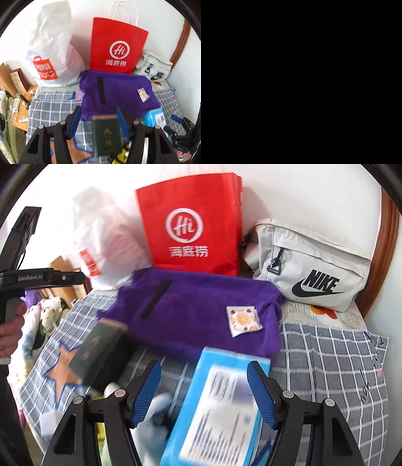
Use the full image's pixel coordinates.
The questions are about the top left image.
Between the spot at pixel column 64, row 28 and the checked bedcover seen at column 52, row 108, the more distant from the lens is the checked bedcover seen at column 52, row 108.
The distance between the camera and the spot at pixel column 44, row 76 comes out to 22.4 centimeters.
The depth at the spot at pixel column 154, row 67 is 34.4 centimeters.
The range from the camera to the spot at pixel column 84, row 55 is 38.8 centimeters.
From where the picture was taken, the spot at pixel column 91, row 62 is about 32.2 centimeters away.
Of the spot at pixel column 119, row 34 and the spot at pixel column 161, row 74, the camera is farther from the spot at pixel column 161, row 74.
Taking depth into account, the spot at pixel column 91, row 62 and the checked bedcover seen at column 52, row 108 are 24.7 centimeters apart.
